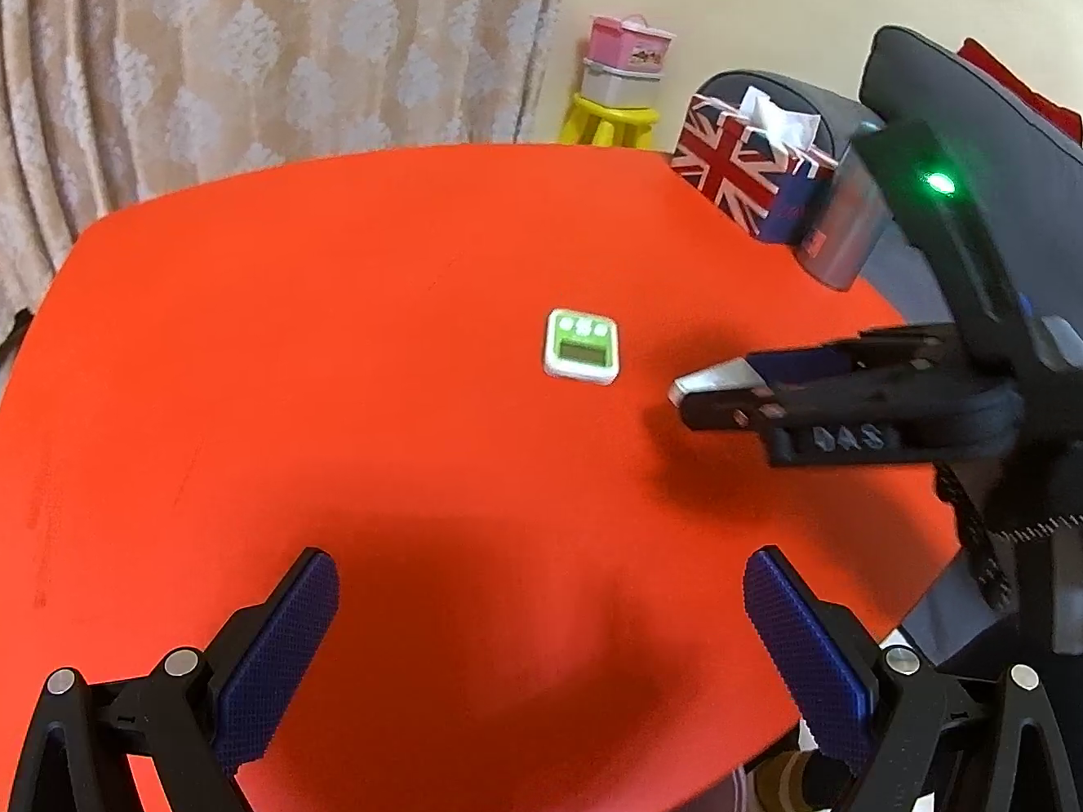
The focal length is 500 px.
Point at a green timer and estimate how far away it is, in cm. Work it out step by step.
Pixel: (579, 341)
Edge pixels: (545, 339), (618, 352)
Apparent span = sqrt((618 - 545)^2 + (352 - 339)^2) = 74 px
True span ≈ 4.1 cm
Distance = focal length * true span / apparent span = 500 * 4.1 / 74 = 27.7 cm
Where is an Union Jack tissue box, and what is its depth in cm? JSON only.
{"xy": [765, 183], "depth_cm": 39.8}
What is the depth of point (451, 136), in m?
1.150
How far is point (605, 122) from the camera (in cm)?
137.1
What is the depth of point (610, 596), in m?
0.191
